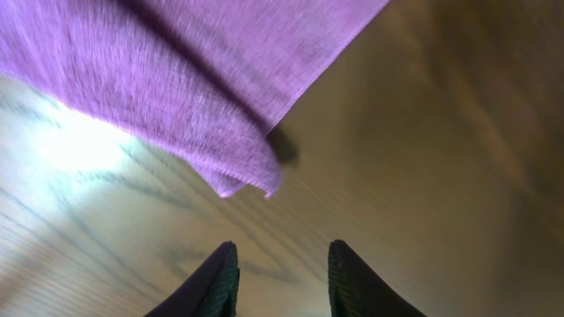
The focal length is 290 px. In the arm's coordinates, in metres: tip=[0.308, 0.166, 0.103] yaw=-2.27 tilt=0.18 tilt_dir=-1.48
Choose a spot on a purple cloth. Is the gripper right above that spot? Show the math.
Purple cloth: at (190, 70)
Where the gripper would land: (260, 161)
Gap right in the image ≈ -0.042 m
Gap up in the image ≈ 0.060 m
Image right, in the arm's axes = (cos(yaw), sin(yaw)) = (cos(-2.27), sin(-2.27)) = (-0.644, -0.765)
Image up, in the arm's axes = (-sin(yaw), cos(yaw)) = (0.765, -0.644)
Move = gap right * image right + gap up * image up = -0.042 * (-0.644, -0.765) + 0.060 * (0.765, -0.644) = (0.073, -0.007) m
Target = tip + move = (0.308, 0.166) + (0.073, -0.007) = (0.381, 0.159) m
Distance to move = sqrt(0.073^2 + (-0.007)^2) = 0.073 m
Lined up (within 0.02 m)? 0.073 >= 0.02, so no
